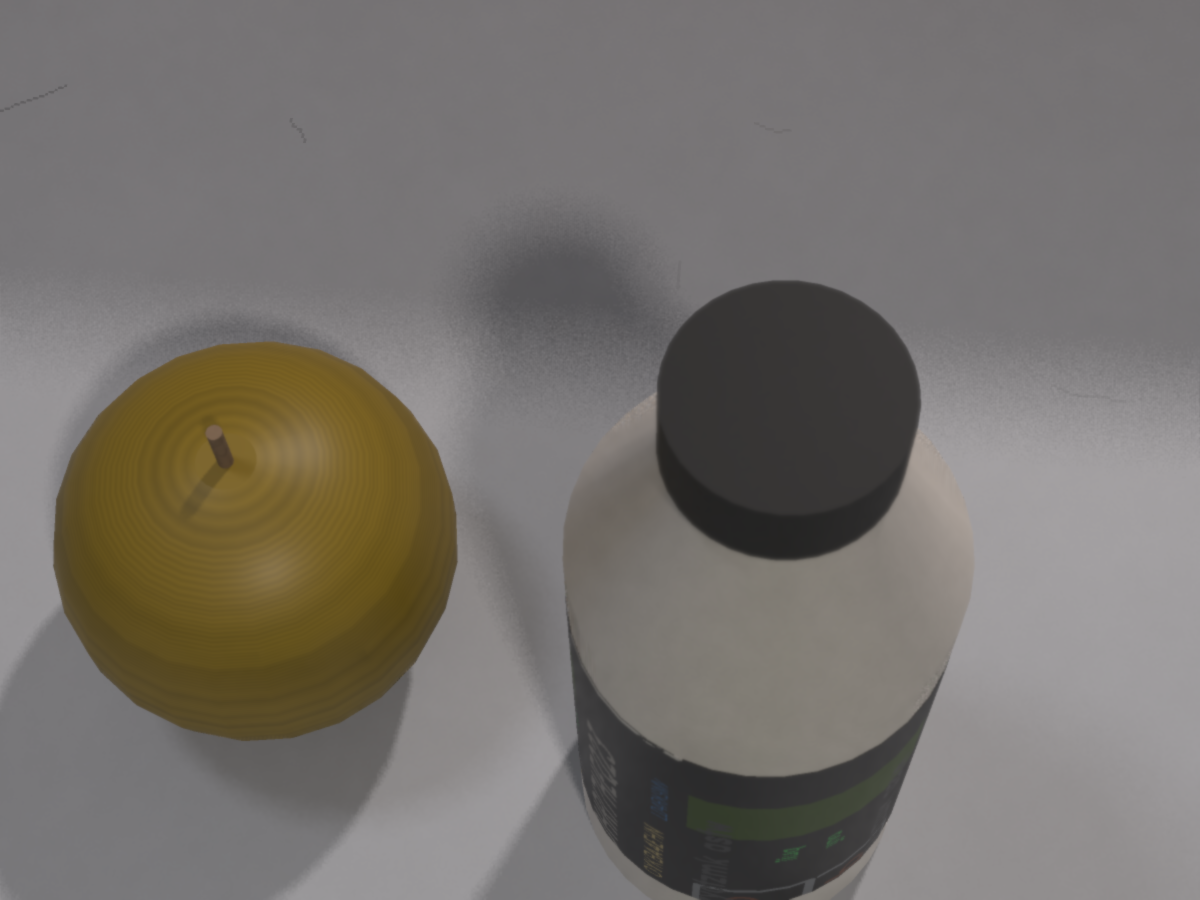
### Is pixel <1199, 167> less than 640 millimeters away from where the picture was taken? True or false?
True

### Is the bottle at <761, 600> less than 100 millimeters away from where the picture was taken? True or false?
False

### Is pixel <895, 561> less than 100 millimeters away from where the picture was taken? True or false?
False

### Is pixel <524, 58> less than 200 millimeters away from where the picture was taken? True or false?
False

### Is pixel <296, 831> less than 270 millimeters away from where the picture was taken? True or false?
False

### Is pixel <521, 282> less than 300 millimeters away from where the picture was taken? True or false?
False

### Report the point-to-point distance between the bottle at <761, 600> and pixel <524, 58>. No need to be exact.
211 millimeters

